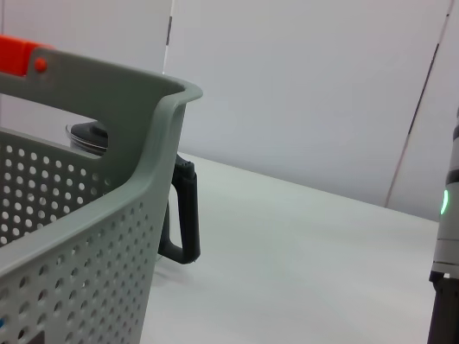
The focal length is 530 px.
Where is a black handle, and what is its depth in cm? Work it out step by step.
Position in the image: (184, 179)
Edge pixels: (177, 262), (194, 166)
Apparent size = √((194 - 177)² + (262 - 166)²) = 97 px
Physical size ≈ 8.9 cm
Distance = focal length × physical size / apparent size = 530 × 8.9 / 97 = 48.6 cm
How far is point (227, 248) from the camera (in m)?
0.57
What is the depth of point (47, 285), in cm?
19.4
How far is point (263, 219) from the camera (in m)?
0.66
